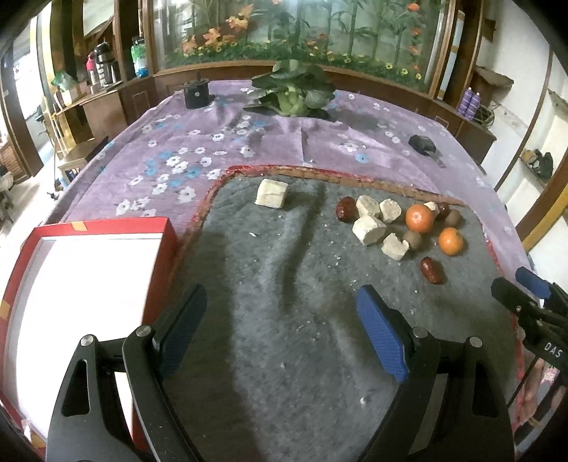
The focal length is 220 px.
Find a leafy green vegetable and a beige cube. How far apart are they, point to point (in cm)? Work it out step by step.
Leafy green vegetable: at (296, 89), depth ≈ 33.3 cm
Beige cube: at (369, 230), depth ≈ 18.9 cm
Gap across the image ≈ 26.1 cm
Depth gap = 33.3 − 18.9 = 14.4 cm
Straight-line distance = √(gap across the image² + depth gap²) = √(26.1² + 14.4²) = 29.8 cm
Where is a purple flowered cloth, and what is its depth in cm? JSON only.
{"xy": [162, 164], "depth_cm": 27.7}
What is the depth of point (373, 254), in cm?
19.9
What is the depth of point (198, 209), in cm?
21.7
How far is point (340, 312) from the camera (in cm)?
16.0
